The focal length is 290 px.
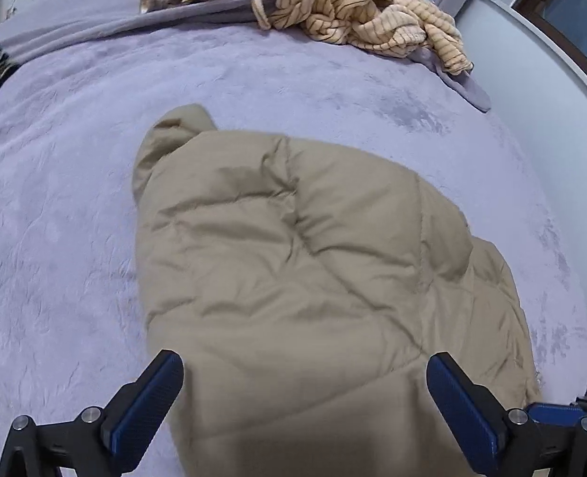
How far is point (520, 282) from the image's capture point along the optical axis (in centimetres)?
33.3

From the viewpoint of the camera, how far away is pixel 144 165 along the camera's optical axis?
0.707 feet

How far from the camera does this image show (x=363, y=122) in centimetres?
40.5

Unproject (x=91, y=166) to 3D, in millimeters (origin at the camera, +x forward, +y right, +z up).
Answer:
(278, -238, 92)

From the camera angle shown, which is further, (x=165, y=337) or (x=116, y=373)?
(x=116, y=373)

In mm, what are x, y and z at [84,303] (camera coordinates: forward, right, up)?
(217, -196, -55)

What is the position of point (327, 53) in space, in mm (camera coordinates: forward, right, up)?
(511, 65, 382)

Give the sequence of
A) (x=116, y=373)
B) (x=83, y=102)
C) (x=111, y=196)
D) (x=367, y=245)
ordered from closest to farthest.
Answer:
(x=367, y=245) < (x=116, y=373) < (x=111, y=196) < (x=83, y=102)

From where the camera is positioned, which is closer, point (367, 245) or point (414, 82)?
point (367, 245)

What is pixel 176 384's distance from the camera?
0.099 meters

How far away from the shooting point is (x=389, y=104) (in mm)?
454

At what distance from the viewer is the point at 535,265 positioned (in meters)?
0.362

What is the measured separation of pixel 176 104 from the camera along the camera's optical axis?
34.4 cm

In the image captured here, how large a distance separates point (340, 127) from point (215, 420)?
376 millimetres

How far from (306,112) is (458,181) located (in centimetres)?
25.2

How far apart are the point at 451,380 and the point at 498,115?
2.614 ft

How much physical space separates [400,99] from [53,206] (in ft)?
1.823

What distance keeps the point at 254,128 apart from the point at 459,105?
19.42 inches

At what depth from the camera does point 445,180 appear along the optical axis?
1.278 ft

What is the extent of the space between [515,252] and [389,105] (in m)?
0.321

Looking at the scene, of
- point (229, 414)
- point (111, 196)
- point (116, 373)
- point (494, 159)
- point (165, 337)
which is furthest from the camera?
point (494, 159)

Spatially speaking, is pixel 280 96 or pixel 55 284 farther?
pixel 280 96

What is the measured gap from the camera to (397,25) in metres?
0.499
